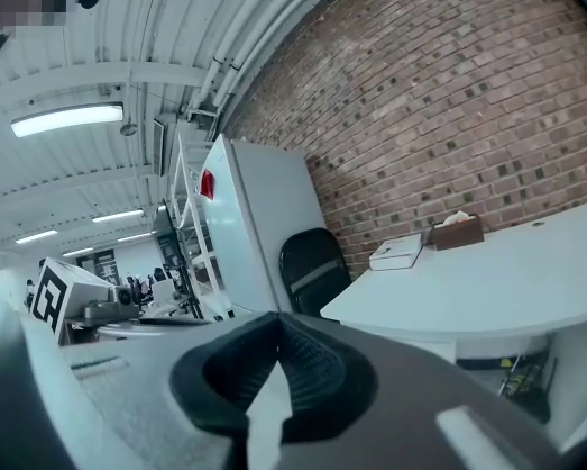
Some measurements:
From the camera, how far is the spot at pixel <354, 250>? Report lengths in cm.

104.9cm

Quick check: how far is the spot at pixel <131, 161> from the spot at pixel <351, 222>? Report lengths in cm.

340.9cm

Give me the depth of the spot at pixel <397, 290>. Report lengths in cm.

47.1cm

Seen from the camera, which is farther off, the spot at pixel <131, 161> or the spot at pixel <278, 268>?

the spot at pixel <131, 161>

